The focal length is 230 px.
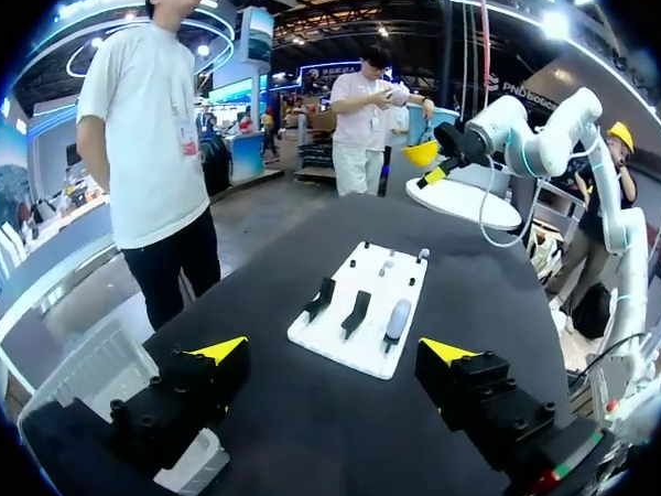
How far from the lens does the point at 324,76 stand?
479.2 centimetres

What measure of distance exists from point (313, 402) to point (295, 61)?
23.656ft

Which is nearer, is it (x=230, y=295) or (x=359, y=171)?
(x=230, y=295)

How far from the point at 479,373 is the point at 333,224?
0.572 metres

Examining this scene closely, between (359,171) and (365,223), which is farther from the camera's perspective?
(359,171)

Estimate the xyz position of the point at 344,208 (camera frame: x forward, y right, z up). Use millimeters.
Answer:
(714, 43, 122)

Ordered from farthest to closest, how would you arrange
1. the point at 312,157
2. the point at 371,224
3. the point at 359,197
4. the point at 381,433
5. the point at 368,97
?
the point at 312,157 → the point at 368,97 → the point at 359,197 → the point at 371,224 → the point at 381,433

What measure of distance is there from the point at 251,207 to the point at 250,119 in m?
1.750

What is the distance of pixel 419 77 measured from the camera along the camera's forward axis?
460.4cm

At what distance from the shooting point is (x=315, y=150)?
3.266m

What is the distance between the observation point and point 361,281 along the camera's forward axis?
1.340ft

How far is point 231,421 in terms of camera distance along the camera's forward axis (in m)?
0.182

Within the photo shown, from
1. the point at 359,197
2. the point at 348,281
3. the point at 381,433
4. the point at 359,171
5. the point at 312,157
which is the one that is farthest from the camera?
the point at 312,157

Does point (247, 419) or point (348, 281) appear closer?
point (247, 419)

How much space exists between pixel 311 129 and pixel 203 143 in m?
1.675

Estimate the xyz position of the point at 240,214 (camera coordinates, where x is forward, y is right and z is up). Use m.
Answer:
(2.395, -0.982, 0.373)

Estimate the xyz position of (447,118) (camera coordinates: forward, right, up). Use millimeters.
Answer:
(1180, 745, 837)

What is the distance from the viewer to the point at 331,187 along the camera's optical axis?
10.580ft

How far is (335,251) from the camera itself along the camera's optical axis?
50.1cm

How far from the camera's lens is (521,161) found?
37.6 cm

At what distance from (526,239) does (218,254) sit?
204.0 cm

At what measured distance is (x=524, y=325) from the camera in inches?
11.91

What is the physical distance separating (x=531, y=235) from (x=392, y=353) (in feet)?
3.337
